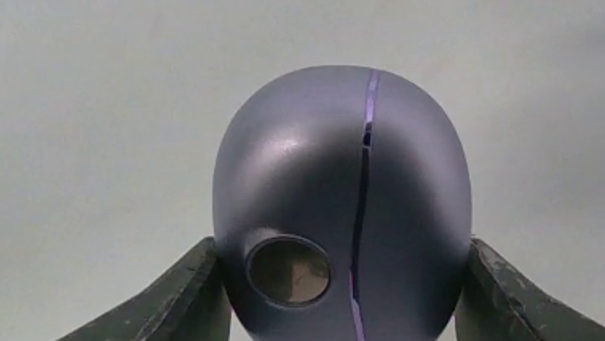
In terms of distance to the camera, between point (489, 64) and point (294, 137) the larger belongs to point (489, 64).
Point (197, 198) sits 297 mm from the camera.
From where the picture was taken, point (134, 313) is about 101 mm away.
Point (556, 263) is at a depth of 361 mm.
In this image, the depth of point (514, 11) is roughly 329 mm.
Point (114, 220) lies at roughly 288 mm from the camera.
